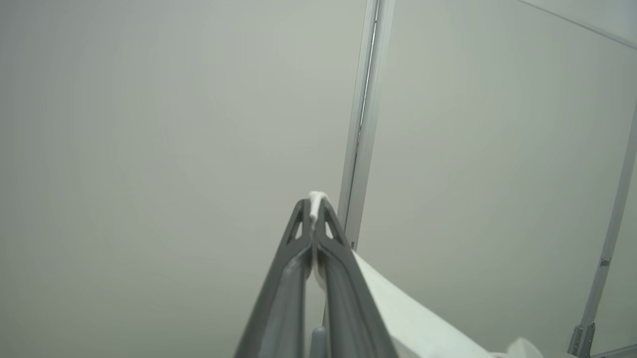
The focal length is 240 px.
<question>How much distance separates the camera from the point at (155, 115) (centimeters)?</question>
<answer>54.2 cm</answer>
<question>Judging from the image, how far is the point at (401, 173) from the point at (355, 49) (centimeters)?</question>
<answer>34.6 cm</answer>
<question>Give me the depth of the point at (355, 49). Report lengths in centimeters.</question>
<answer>61.5 cm</answer>
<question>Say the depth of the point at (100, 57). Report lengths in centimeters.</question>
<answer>50.5 cm</answer>
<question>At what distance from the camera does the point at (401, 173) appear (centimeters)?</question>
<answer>67.1 cm</answer>
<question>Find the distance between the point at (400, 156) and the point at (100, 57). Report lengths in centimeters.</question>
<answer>74.2 cm</answer>
